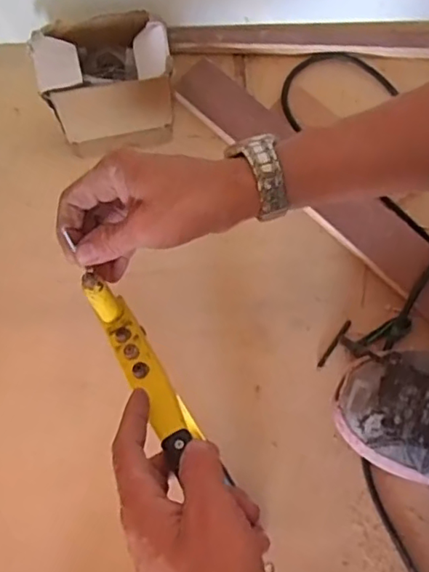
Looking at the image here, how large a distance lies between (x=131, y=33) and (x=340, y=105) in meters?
0.234

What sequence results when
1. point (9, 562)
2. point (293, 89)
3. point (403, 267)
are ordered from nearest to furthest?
1. point (9, 562)
2. point (403, 267)
3. point (293, 89)

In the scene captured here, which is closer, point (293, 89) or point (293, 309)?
point (293, 309)

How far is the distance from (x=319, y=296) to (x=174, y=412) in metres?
0.226

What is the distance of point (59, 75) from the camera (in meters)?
0.517

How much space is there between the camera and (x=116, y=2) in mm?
567

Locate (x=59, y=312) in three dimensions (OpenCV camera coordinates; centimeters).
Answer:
(-14.8, 2.5, 54.6)

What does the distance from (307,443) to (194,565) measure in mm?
267

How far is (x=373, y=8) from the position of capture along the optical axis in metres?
0.604

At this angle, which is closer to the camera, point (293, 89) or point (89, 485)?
point (89, 485)

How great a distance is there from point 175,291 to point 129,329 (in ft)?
0.392

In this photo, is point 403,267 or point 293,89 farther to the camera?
point 293,89

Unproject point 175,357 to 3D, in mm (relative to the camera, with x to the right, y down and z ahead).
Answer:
(-37, 66, 539)

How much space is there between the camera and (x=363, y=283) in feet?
1.835

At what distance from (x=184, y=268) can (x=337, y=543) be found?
27.3 cm

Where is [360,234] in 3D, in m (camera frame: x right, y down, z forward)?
(0.141, -0.050, 0.556)

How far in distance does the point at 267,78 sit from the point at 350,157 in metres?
0.292

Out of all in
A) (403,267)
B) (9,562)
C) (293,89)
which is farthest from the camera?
(293,89)

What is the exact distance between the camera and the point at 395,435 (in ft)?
1.594

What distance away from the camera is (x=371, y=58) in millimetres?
622

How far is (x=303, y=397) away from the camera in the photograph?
1.757 feet

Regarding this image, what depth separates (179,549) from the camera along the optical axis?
11.12 inches

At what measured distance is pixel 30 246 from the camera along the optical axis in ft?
1.824
